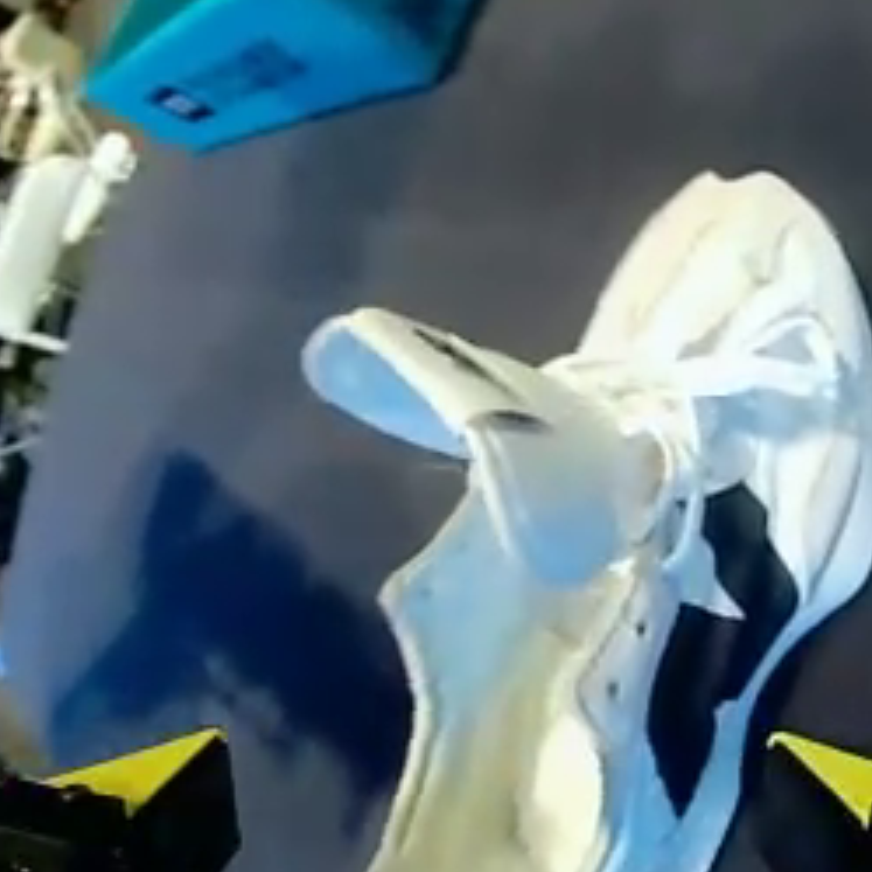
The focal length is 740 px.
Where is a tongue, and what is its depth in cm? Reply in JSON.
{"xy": [558, 474], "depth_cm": 13.7}
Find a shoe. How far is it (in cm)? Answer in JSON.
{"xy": [674, 509], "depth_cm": 17.3}
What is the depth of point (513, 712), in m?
0.219
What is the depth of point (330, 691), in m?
0.376
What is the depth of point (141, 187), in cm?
73.6
